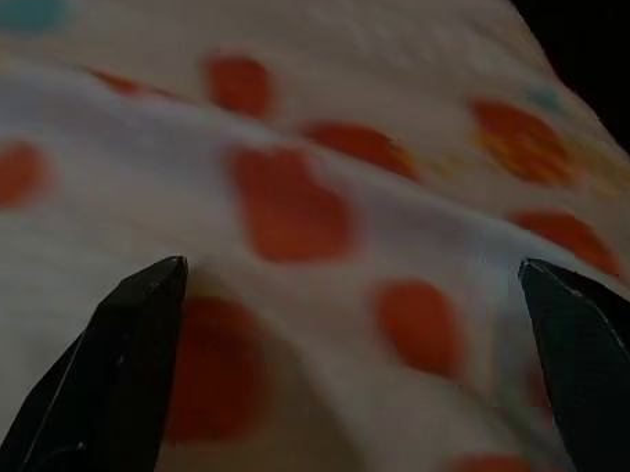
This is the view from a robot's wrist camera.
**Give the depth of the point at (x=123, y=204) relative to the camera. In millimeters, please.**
Maybe 122 mm.

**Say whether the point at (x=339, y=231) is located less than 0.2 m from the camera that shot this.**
Yes

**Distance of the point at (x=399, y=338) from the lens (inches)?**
Depth: 4.5 in.

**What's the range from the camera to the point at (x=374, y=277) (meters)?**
It's 0.120 m away.

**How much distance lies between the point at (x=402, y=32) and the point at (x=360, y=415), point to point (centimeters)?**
~12.1 cm

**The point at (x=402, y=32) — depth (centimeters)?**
The camera is 17.4 cm from the point at (x=402, y=32).

